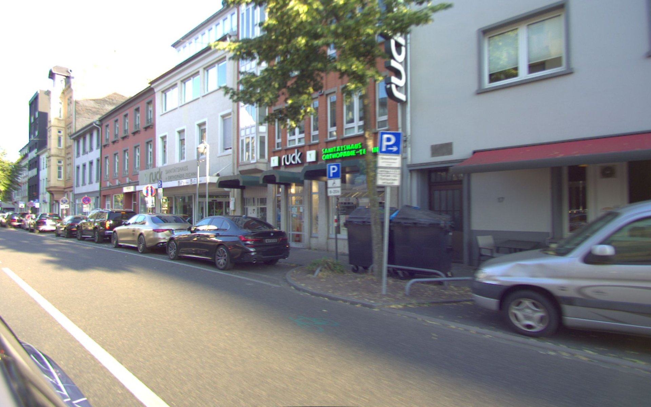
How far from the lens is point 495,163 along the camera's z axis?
22.7 ft

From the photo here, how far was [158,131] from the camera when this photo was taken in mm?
22524

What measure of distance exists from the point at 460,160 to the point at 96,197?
33423 millimetres

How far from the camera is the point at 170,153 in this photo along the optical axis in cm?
2136

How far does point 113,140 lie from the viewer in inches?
1135

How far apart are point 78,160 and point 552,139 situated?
42350 mm

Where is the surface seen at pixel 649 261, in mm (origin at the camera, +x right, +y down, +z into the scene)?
(3402, 593, 3500)

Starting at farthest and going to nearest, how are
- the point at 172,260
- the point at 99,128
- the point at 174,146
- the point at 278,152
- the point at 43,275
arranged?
the point at 99,128 > the point at 174,146 > the point at 278,152 > the point at 172,260 > the point at 43,275

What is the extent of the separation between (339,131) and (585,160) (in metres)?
7.55

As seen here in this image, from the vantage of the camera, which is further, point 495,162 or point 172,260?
point 172,260

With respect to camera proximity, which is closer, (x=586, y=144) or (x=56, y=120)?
(x=586, y=144)

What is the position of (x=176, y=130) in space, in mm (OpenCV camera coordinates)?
(-8860, -4310, 20776)

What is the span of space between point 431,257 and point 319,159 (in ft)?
21.8

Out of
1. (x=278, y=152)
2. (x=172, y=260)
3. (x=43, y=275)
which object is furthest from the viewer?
(x=278, y=152)

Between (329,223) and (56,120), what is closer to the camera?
(329,223)

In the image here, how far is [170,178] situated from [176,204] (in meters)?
2.62

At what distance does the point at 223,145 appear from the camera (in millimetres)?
17625

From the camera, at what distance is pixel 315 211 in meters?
13.4

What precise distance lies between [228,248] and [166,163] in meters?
16.3

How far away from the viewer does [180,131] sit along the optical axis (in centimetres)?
2056

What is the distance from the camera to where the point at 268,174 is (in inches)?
497

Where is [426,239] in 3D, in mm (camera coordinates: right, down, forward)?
(2244, 776, 7165)

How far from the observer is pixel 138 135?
2498 centimetres
